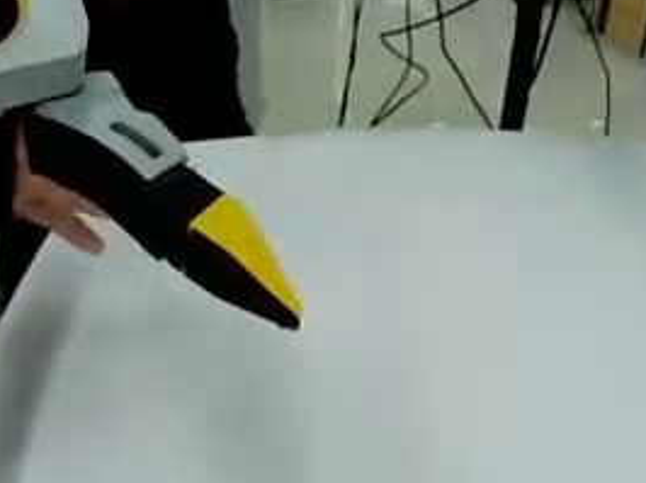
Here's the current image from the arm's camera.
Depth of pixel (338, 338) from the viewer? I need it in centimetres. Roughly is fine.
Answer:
Approx. 24 centimetres
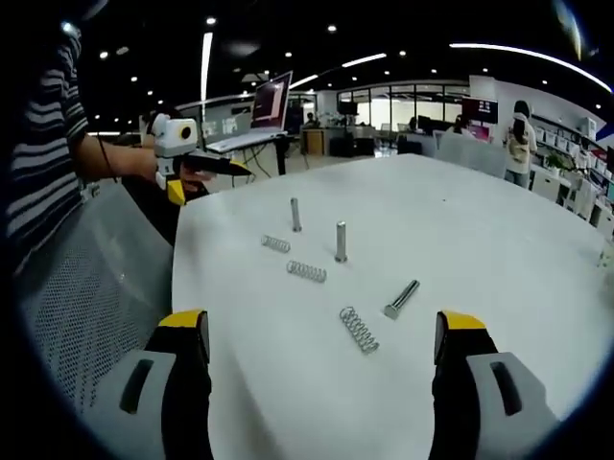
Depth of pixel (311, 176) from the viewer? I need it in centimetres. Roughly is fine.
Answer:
Approx. 68 centimetres
